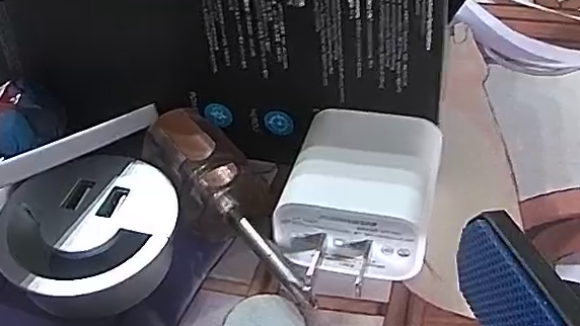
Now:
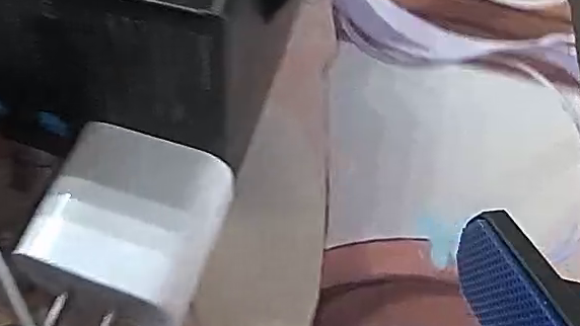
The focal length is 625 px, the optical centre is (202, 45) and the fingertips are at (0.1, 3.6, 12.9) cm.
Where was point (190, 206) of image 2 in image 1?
[422, 155]
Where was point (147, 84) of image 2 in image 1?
[375, 57]
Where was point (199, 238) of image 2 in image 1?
[432, 179]
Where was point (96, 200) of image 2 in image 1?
[343, 159]
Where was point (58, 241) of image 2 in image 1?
[319, 189]
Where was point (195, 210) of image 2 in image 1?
[426, 158]
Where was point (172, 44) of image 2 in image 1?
[402, 10]
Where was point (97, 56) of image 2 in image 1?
[336, 37]
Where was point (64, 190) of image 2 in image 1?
[311, 156]
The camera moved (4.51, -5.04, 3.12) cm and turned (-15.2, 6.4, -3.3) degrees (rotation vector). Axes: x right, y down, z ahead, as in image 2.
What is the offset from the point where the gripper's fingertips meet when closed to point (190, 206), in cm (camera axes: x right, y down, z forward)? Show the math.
In image 1: (422, 155)
Lens distortion: large, but it mostly cancels out here
Without the rotation = (422, 155) rotated by (15.2, -6.4, 3.3) degrees = (342, -3)
Disparity in y = -3 - 206 = -209 px
Pixels from centre = -3 - 45 = -48 px
Depth = (focal length * move down - pixels from centre * move ahead) / disparity = (625 * (-5.04) - (-48) * 3.12) / (-209) = (-3150 - (-149.76)) / (-209) = -3000.24 / (-209) = 14.4 cm
Right of the camera = (x - centre x) * depth / focal length = (190 - 202) * 14.4 / 625 = -0.3 cm
Down from the camera = (y - centre y) * depth / focal length = (206 - 45) * 14.4 / 625 = 3.7 cm
Offset = (right, down, depth) - fingertips = (-0.3, 3.7, 14.4) - (0.1, 3.6, 12.9) = (-0.4, 0.1, 1.5) cm
Would closing now pinch that exact spot? maybe
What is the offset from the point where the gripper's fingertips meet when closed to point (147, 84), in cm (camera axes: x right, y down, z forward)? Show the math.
In image 1: (375, 57)
Lens distortion: small
Without the rotation = (375, 57) rotated by (15.2, -6.4, 3.3) degrees = (309, -102)
Disparity in y = -102 - 84 = -186 px
Pixels from centre = -102 - 45 = -147 px
Depth = (focal length * move down - pixels from centre * move ahead) / disparity = (625 * (-5.04) - (-147) * 3.12) / (-186) = (-3150 - (-458.64)) / (-186) = -2691.36 / (-186) = 14.5 cm
Right of the camera = (x - centre x) * depth / focal length = (147 - 202) * 14.5 / 625 = -1.3 cm
Down from the camera = (y - centre y) * depth / focal length = (84 - 45) * 14.5 / 625 = 0.9 cm
Offset = (right, down, depth) - fingertips = (-1.3, 0.9, 14.5) - (0.1, 3.6, 12.9) = (-1.4, -2.7, 1.6) cm
Would closing now pinch that exact spot? no
